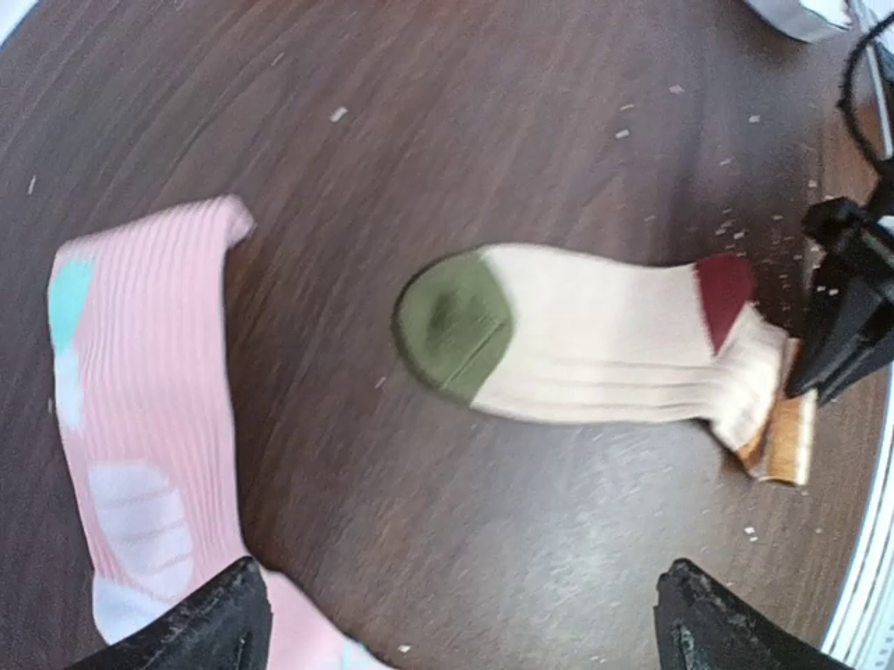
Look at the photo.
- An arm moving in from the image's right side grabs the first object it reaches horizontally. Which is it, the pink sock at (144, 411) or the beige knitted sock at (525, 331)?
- The beige knitted sock.
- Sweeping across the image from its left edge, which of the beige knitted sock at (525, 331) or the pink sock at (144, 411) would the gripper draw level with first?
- The pink sock.
